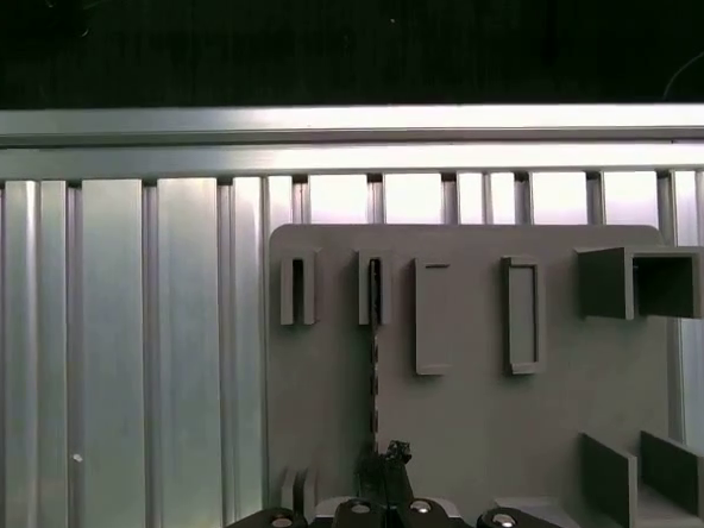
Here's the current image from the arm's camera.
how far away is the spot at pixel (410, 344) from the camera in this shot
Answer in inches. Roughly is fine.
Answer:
9
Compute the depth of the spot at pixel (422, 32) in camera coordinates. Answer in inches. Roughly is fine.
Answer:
42
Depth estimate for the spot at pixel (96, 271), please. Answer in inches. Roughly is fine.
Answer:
10
